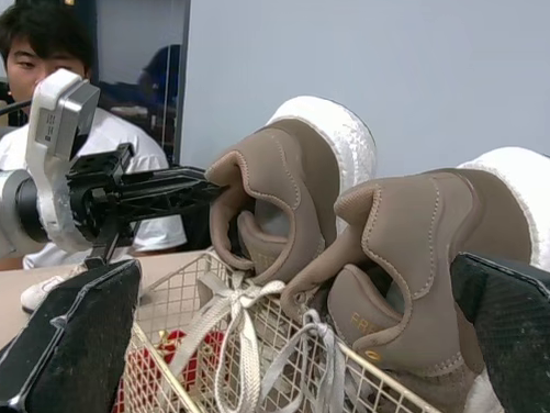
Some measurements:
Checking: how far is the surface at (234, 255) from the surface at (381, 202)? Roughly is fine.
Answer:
14 cm
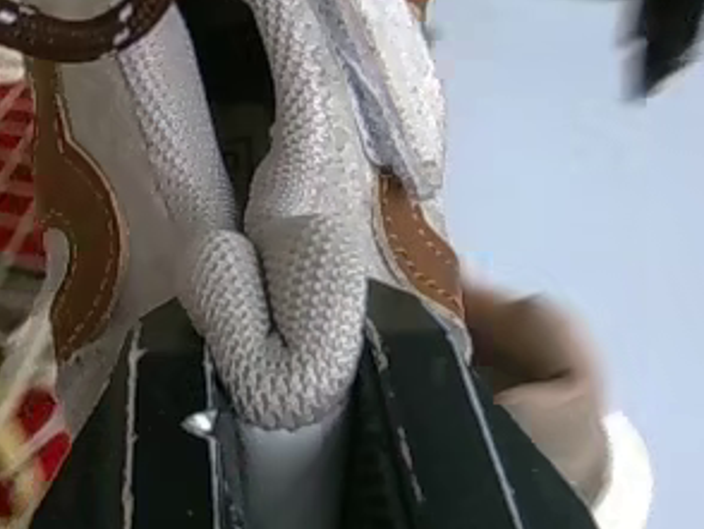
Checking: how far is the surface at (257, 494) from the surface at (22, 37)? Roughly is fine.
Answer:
5 cm
